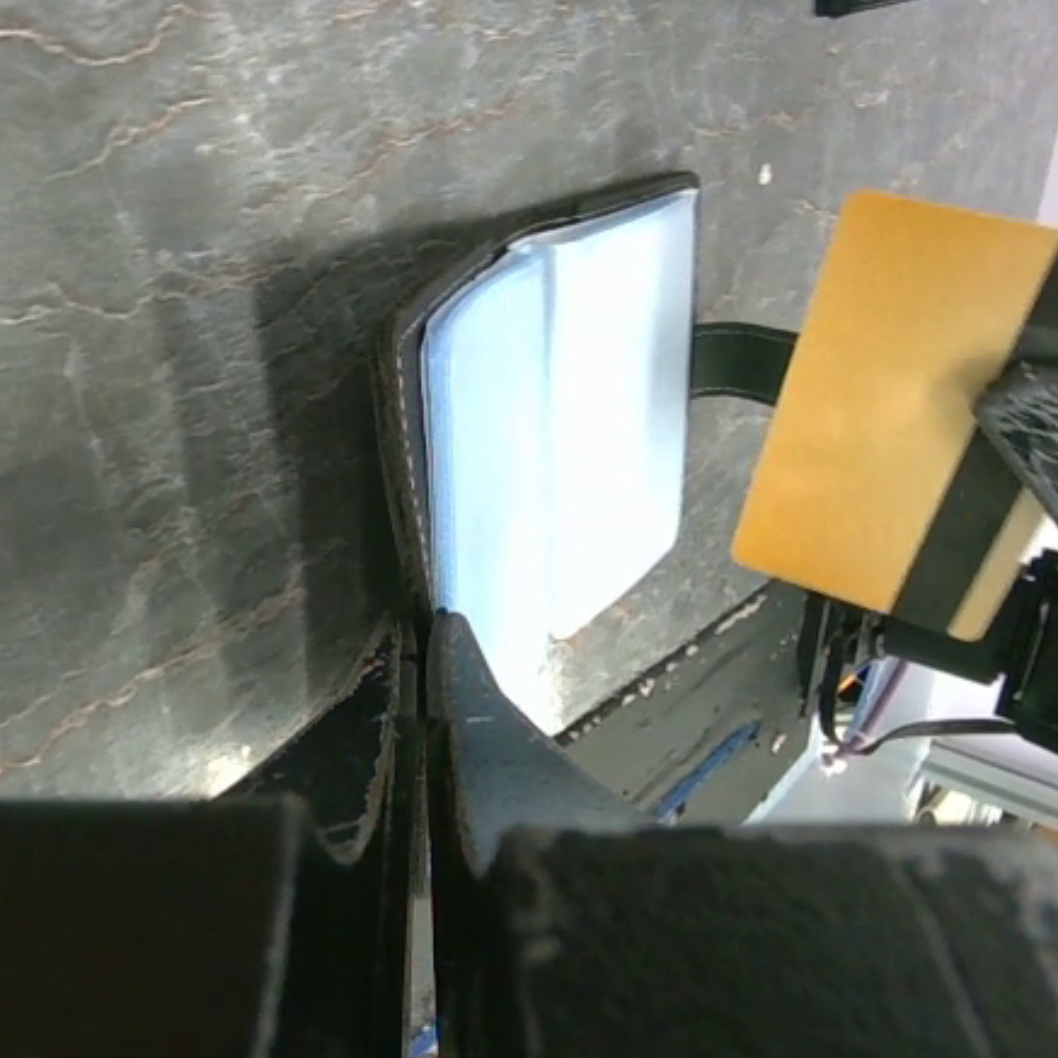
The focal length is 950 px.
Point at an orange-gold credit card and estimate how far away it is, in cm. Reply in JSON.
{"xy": [882, 507], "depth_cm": 19.0}
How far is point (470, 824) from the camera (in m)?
0.07
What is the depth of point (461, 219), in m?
0.18
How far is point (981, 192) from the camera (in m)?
0.49
